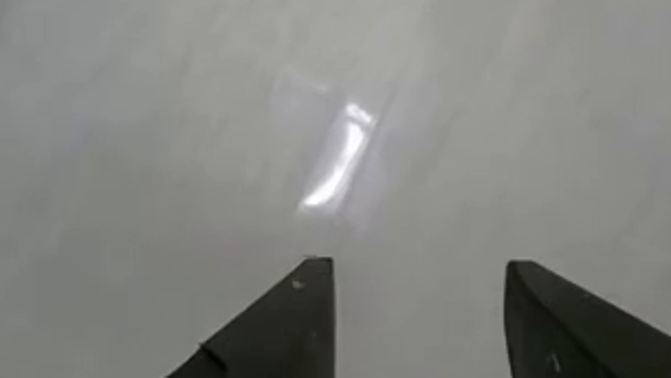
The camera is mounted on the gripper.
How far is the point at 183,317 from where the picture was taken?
23.4cm
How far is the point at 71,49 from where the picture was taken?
22.8cm
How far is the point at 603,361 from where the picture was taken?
7.3cm
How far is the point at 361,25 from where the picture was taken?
24.6cm
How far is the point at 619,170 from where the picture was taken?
26.5cm
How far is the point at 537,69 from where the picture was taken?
25.9cm
